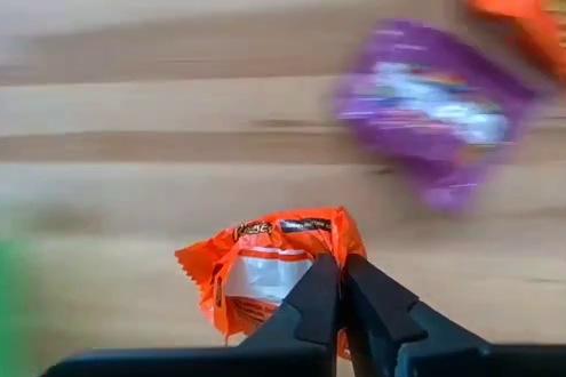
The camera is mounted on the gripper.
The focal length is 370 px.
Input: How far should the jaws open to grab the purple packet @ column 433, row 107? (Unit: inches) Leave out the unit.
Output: 3.3
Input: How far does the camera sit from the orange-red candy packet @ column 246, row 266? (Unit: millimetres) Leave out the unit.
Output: 117
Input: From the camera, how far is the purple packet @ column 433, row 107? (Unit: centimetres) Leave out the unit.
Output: 17.5
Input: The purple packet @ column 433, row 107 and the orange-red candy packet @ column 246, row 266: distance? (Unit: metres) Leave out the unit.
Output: 0.117
